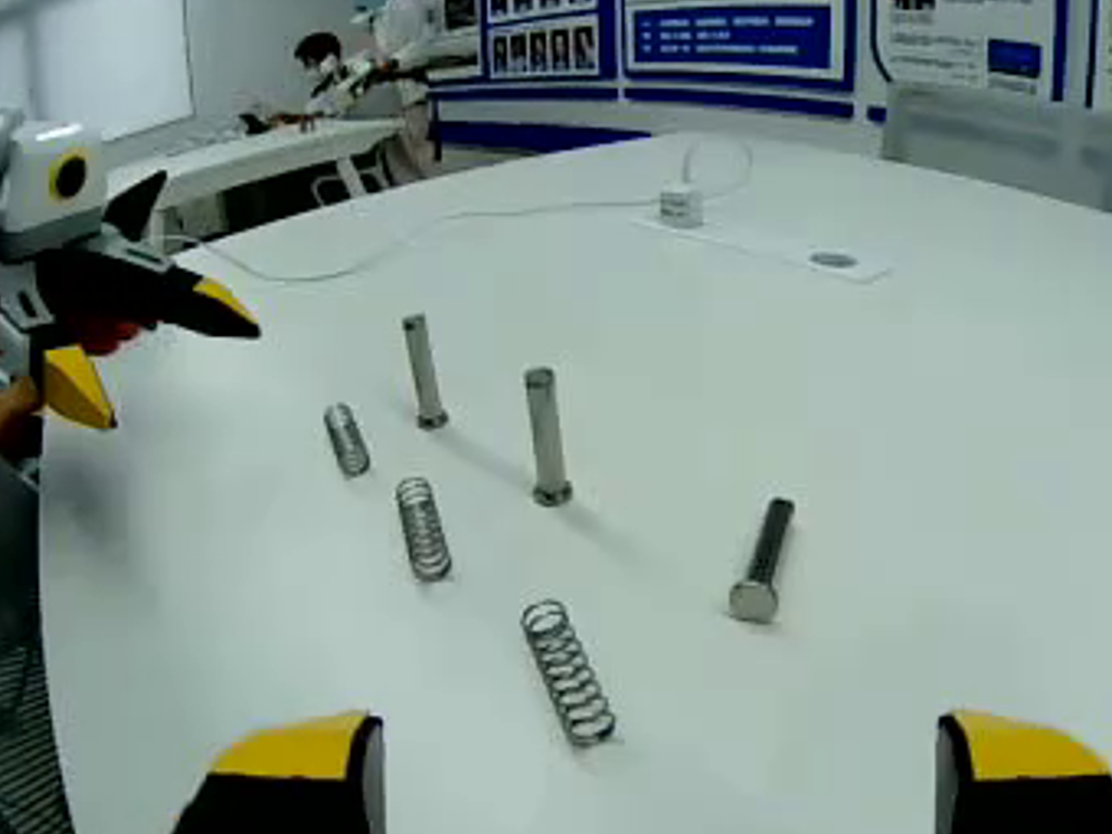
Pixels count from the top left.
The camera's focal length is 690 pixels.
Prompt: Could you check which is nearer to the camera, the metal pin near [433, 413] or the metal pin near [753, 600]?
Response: The metal pin near [753, 600] is in front.

